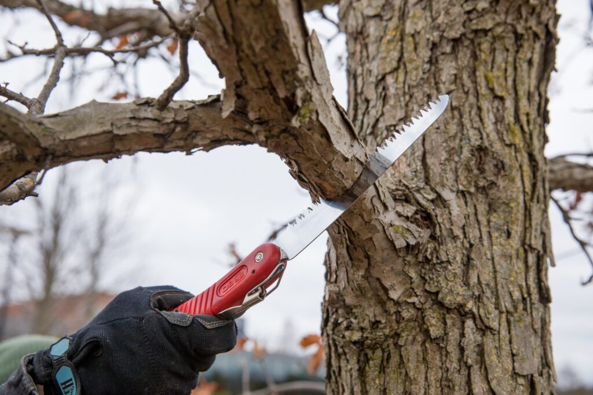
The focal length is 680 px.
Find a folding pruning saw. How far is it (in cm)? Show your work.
Pixel: (301, 230)
Endpoints: (187, 313), (448, 102)
Apparent size = sqrt((448 - 187)^2 + (313 - 102)^2) = 336 px
Real size ≈ 32.8 cm
Depth = focal length * real size / apparent size = 680 * 32.8 / 336 = 66.4 cm
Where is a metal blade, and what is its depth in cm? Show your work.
Pixel: (366, 179)
Endpoints: (284, 250), (447, 98)
Apparent size = sqrt((447 - 284)^2 + (250 - 98)^2) = 223 px
Real size ≈ 21.6 cm
Depth = focal length * real size / apparent size = 680 * 21.6 / 223 = 65.9 cm
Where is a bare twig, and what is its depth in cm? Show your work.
Pixel: (182, 61)
Endpoints: (163, 109), (197, 5)
Apparent size = sqrt((197 - 163)^2 + (109 - 5)^2) = 109 px
Real size ≈ 10.0 cm
Depth = focal length * real size / apparent size = 680 * 10.0 / 109 = 62.4 cm
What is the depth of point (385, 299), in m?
0.743
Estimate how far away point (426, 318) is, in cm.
73.9
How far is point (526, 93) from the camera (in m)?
0.838
